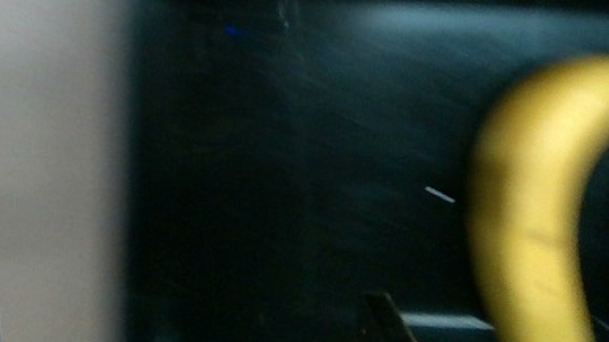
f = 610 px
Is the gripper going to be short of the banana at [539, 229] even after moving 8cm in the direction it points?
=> yes
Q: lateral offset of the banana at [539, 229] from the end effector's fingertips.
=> right by 6.5in
